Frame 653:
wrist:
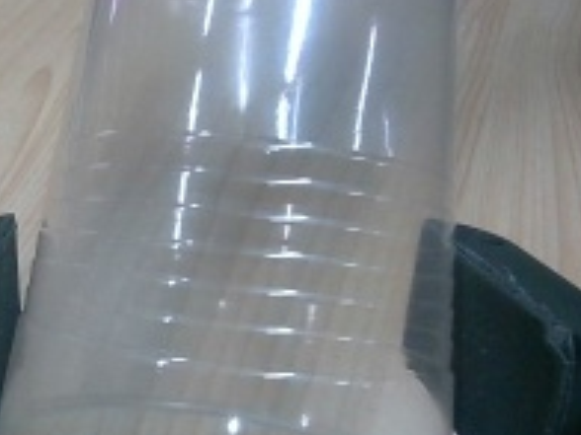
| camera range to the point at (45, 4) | 11.9 in |
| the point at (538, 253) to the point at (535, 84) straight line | 3.6 in |
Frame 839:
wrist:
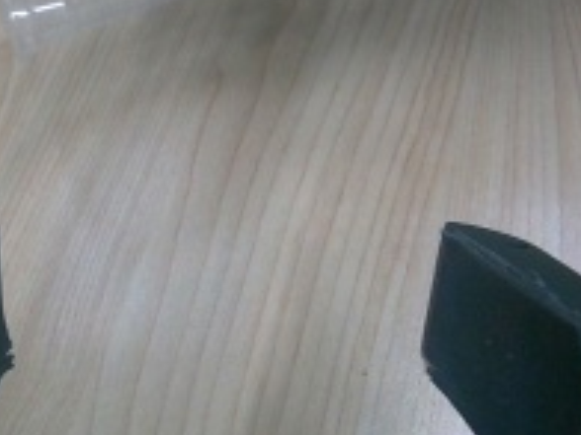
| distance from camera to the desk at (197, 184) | 8.5 in |
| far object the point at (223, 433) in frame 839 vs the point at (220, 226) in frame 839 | the point at (220, 226) in frame 839 |
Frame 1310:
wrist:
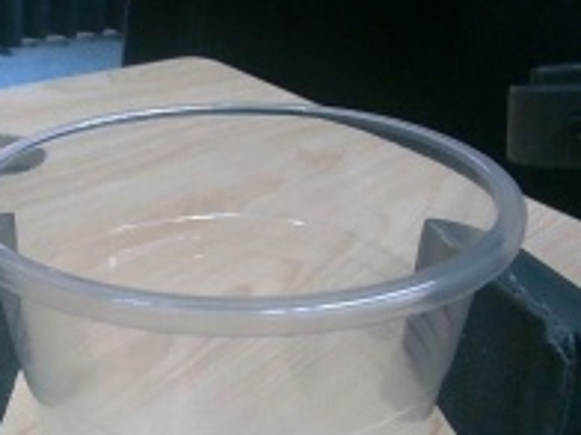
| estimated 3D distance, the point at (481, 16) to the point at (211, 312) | 49.2 in |
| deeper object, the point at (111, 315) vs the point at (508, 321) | the point at (508, 321) |
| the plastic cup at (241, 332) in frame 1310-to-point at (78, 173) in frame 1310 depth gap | 1.9 in |
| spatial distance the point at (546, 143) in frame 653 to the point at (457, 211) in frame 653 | 2.1 in |
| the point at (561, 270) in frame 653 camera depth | 9.0 in |
